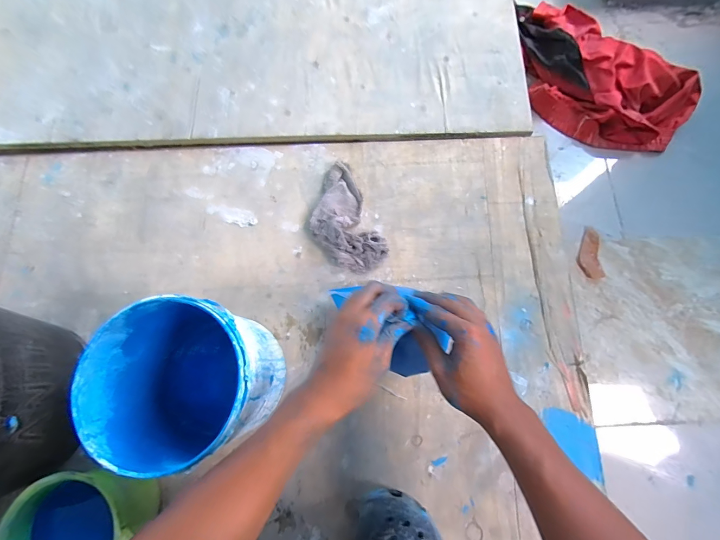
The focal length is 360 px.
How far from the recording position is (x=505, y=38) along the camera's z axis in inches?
25.64

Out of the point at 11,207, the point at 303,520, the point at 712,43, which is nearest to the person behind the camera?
the point at 303,520

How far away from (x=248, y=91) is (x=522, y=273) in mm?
568

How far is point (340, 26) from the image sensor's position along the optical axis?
0.662m

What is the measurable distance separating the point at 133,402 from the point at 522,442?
0.448 metres

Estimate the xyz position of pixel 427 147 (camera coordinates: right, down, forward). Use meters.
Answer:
(0.118, -0.215, 0.622)

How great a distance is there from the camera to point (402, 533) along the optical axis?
1.452 ft

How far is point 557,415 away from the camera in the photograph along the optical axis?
0.509m

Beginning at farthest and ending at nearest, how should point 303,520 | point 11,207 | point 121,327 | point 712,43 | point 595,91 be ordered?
point 712,43 > point 595,91 > point 11,207 > point 303,520 > point 121,327

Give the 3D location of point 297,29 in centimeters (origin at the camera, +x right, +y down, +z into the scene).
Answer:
(-11.7, -44.9, 66.2)

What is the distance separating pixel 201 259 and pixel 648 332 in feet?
2.519

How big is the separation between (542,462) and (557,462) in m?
0.012

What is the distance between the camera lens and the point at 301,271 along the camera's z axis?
23.09 inches

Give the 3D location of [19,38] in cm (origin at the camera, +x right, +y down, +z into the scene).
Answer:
(-61.1, -41.6, 63.8)

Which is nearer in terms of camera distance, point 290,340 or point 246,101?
point 290,340

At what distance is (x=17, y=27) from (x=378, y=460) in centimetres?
97.0

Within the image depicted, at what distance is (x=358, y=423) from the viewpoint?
1.709 ft

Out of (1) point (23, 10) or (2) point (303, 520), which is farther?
(1) point (23, 10)

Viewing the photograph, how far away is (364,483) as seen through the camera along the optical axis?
1.641 ft

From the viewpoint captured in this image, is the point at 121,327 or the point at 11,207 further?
the point at 11,207

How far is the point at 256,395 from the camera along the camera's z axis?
41.4 cm

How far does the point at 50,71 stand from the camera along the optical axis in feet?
2.064

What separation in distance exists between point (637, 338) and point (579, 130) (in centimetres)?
40.3
